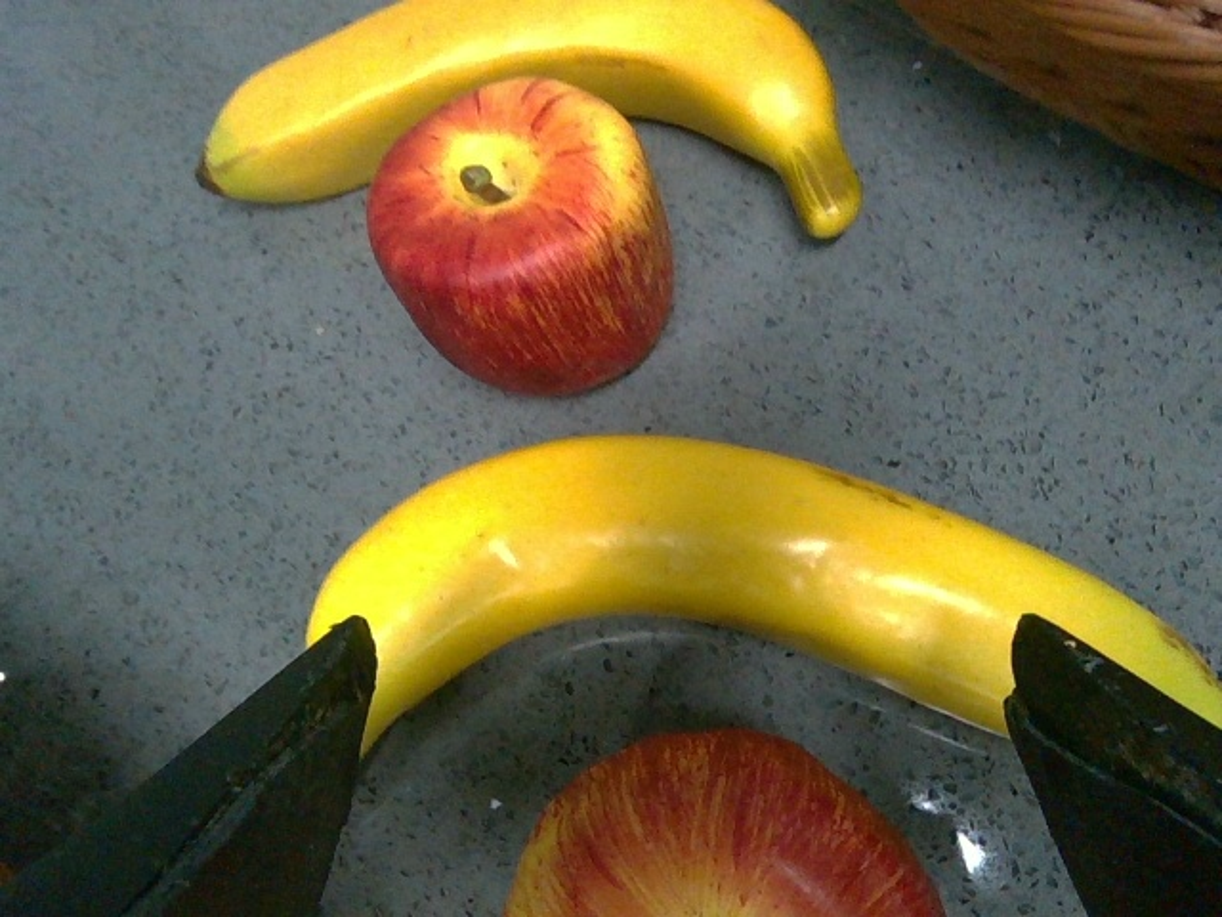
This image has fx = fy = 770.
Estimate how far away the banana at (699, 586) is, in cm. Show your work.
Real size ≈ 16.1 cm
Opposite edges: (318, 596), (1095, 577)
Size in the image = √((1095 − 318)² + (596 − 577)²) = 777 px
Depth = focal length × real size ÷ size in the image = 770 × 16.1 ÷ 777 = 16.0 cm
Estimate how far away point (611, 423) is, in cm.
20.4
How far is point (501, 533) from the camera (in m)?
0.161
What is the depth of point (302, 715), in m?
0.079
